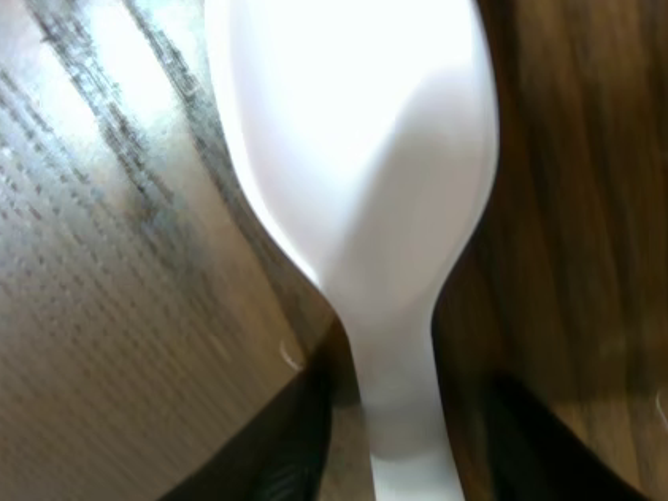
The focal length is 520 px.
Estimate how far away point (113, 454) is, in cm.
11.2
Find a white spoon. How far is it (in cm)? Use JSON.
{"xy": [351, 57], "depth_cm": 6.0}
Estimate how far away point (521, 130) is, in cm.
7.1
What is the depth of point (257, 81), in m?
0.061
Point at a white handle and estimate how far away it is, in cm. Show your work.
Pixel: (414, 471)
Opposite edges: (365, 411), (441, 399)
Apparent size = √((441 - 365)² + (411 - 399)²) = 77 px
Physical size ≈ 1.3 cm
Depth = focal length · physical size / apparent size = 520 · 1.3 / 77 = 8.8 cm
